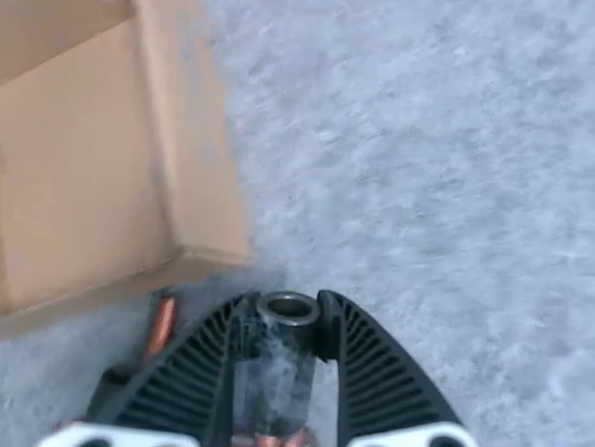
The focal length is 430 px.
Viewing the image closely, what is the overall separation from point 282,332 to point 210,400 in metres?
0.031

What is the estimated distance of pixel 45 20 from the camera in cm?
23.1

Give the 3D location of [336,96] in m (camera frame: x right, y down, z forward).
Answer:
(0.018, -0.058, 0.198)

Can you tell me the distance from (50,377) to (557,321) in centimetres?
23.6

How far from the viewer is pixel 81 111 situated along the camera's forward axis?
0.803 ft

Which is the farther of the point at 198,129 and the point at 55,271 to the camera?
the point at 55,271

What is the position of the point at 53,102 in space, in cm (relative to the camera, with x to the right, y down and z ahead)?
(-13.9, -6.9, 25.3)

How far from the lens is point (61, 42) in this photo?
0.816ft

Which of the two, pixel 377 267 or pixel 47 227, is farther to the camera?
pixel 47 227

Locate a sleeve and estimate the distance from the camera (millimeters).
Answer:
(278, 364), 116 millimeters

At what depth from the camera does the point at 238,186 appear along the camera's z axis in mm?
206

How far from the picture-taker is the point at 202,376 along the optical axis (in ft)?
0.298

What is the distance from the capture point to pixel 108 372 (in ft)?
0.673

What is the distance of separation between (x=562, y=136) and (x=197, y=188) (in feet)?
0.466

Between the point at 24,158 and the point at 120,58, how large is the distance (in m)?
0.080

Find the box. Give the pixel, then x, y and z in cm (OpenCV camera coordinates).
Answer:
(185,133), at (-4.4, -3.5, 17.1)

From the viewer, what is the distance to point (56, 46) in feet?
0.821

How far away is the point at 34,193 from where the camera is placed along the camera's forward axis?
0.810 feet
